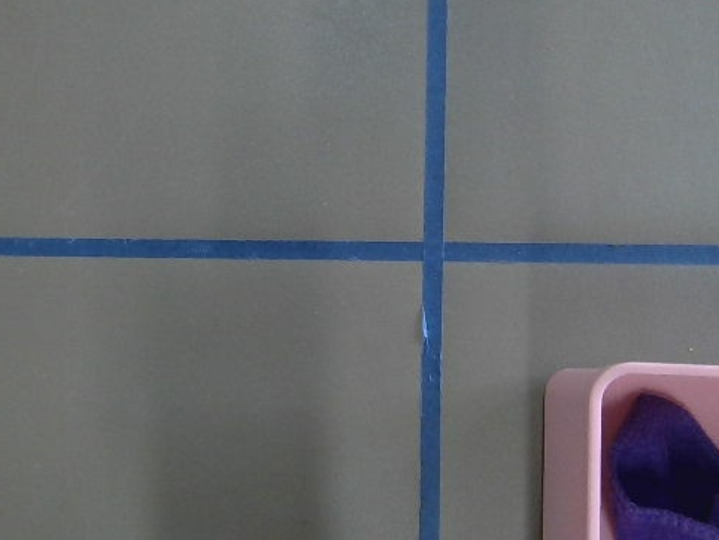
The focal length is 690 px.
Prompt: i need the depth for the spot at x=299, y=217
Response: 36.2 centimetres

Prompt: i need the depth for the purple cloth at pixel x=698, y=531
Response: 29.7 centimetres

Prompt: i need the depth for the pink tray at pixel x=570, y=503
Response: 28.3 centimetres

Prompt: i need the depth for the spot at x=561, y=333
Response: 35.6 centimetres

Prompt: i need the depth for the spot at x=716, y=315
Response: 35.5 centimetres

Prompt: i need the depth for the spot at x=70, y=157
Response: 36.6 centimetres

